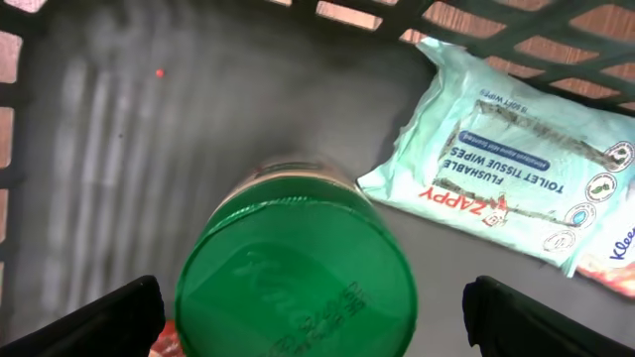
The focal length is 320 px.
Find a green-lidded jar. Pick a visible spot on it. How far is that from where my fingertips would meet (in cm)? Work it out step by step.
Where the fingertips would meet: pixel (315, 293), depth ≈ 9.5 cm
Green-lidded jar: pixel (296, 266), depth ≈ 7.1 cm
Forward = object depth − fingertip depth = 7.1 − 9.5 = -2.4 cm
Right of the fingertips ≈ -0.4 cm
Down from the fingertips ≈ -1.5 cm
Total distance = √(forward² + right² + down²) = √((-2.4)² + (-0.4)² + (-1.5)²) = 2.9 cm
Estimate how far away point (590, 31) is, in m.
0.094
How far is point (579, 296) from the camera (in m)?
0.185
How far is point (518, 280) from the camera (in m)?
0.180
